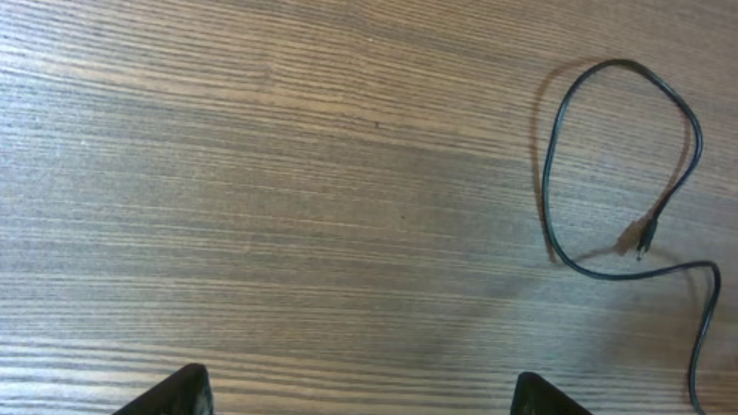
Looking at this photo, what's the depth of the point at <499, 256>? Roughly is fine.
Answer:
Approximately 28 centimetres
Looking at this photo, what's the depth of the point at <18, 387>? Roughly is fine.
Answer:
Approximately 23 centimetres
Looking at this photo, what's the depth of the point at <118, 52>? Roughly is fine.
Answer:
Approximately 22 centimetres
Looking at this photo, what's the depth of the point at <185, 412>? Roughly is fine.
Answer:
Approximately 8 centimetres
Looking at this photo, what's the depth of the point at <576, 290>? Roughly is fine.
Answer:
Approximately 29 centimetres
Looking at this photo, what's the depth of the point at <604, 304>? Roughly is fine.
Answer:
Approximately 30 centimetres
